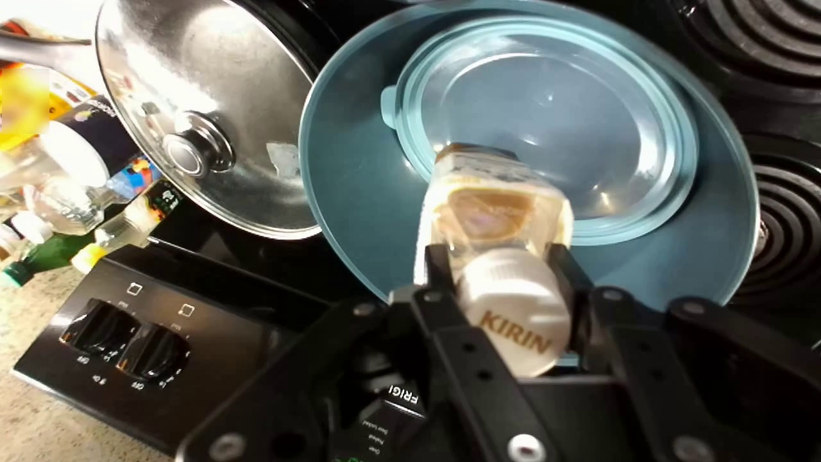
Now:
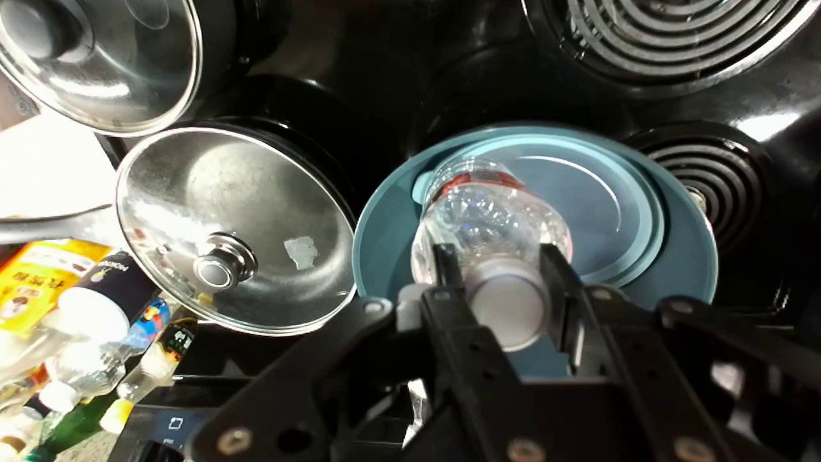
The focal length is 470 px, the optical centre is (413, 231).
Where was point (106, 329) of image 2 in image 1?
[85, 173]
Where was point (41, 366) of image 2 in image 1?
[22, 189]
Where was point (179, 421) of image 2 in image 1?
[138, 288]
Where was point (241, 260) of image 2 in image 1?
[217, 150]
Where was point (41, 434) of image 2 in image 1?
[22, 251]
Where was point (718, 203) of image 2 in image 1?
[783, 243]
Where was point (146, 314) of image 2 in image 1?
[135, 166]
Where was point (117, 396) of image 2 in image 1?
[93, 239]
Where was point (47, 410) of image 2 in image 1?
[22, 236]
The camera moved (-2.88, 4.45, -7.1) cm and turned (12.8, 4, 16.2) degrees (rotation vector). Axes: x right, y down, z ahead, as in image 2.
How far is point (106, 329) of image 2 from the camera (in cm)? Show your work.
In image 1: (85, 173)
Lens distortion: small
Corrected for the turn = (85, 173) rotated by (-12.8, -4, -16.2) degrees = (38, 383)
Disparity in x = 38 − 106 = -68 px
Pixels from centre = 38 − 413 = -375 px
Depth = (focal length × move right − pixels from centre × move ahead) ÷ disparity = (470 × (-2.88) − (-375) × (-7.1)) ÷ (-68) = (-1353.6 − 2662.5) ÷ (-68) = -4016.1 ÷ (-68) = 59.1 cm
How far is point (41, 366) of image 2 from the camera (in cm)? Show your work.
In image 1: (22, 189)
Lens distortion: small
Corrected for the turn = (22, 189) rotated by (-12.8, -4, -16.2) degrees = (-31, 421)
Disparity in x = -31 − 41 = -72 px
Pixels from centre = -31 − 413 = -444 px
Depth = (focal length × move right − pixels from centre × move ahead) ÷ disparity = (470 × (-2.88) − (-444) × (-7.1)) ÷ (-72) = (-1353.6 − 3152.4) ÷ (-72) = -4506 ÷ (-72) = 62.6 cm
